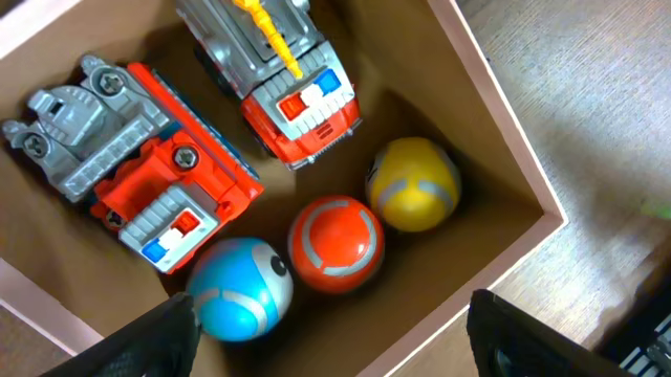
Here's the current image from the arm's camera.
Is the x-value of the blue ball at pixel [241, 284] larger than that of the yellow ball at pixel [413, 178] in the image?
no
If the yellow ball at pixel [413, 178] were pulled directly toward the blue ball at pixel [241, 284], would it move to the right or left in the image?
left
